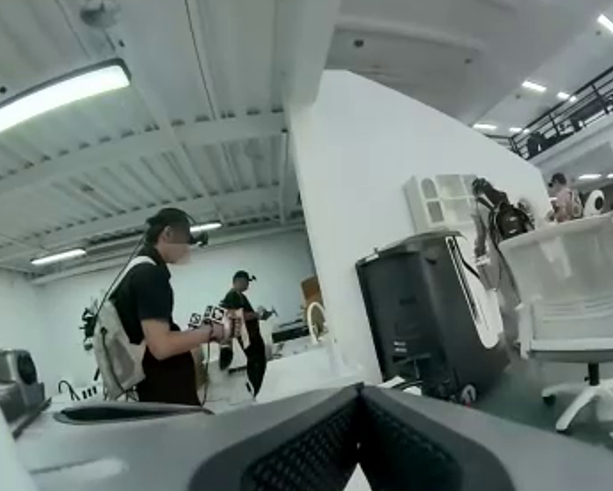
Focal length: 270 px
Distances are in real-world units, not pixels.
point-to-point distance point column 448, row 225–point column 452, row 342 = 1.73 metres
farther object (point column 453, row 68 | point column 452, row 210) = Point column 453, row 68
farthest of point column 153, row 125 and point column 452, row 342 = Point column 153, row 125
point column 512, row 111 vs point column 448, row 225 nearer camera = Point column 448, row 225
